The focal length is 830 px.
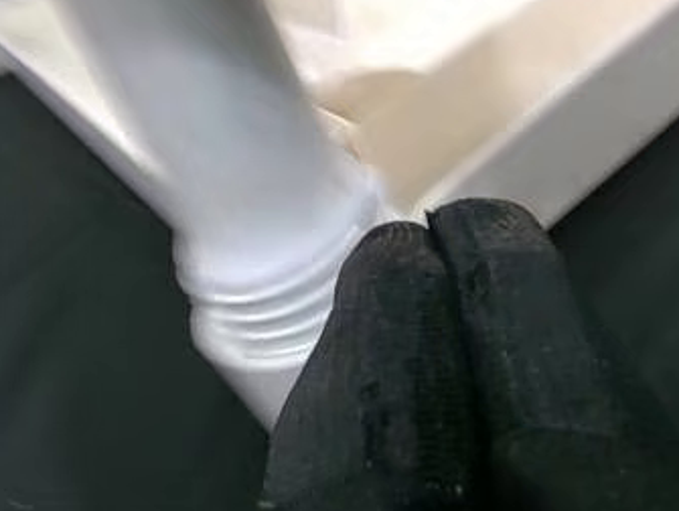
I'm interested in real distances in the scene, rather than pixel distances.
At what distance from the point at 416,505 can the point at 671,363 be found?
0.528ft

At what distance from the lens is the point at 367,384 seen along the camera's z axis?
64 millimetres

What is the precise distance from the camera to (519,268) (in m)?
0.074

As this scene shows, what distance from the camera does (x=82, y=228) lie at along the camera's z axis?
0.355 meters

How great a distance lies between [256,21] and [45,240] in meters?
0.227

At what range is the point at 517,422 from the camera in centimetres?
6.1

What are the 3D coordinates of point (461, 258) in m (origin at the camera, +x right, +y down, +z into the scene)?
(0.012, 0.000, 0.078)

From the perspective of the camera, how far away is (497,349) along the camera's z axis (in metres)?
0.067

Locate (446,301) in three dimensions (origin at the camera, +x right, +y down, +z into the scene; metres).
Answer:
(0.009, 0.004, 0.073)

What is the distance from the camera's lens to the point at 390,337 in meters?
0.068

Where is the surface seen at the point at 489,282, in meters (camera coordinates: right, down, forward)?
(0.013, 0.002, 0.073)

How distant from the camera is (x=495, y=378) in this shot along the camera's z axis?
65 millimetres

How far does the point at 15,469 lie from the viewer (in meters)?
0.270

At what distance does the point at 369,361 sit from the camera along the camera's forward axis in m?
0.066
